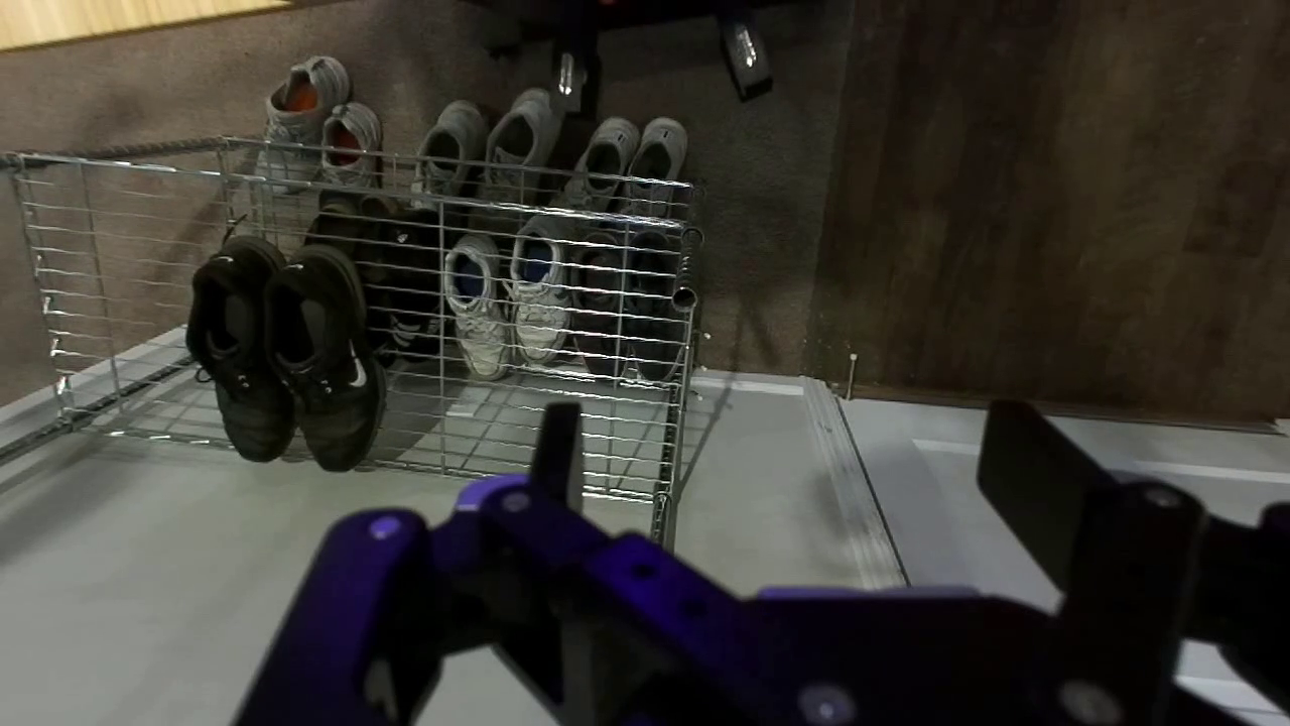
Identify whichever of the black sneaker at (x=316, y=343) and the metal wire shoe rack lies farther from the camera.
The metal wire shoe rack
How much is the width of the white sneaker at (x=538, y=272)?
10.5 cm
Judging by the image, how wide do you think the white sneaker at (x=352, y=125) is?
10.7 cm
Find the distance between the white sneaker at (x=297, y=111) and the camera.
142.6 cm
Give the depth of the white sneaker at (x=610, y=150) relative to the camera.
138.8 cm
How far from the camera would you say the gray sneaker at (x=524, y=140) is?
138.9 cm
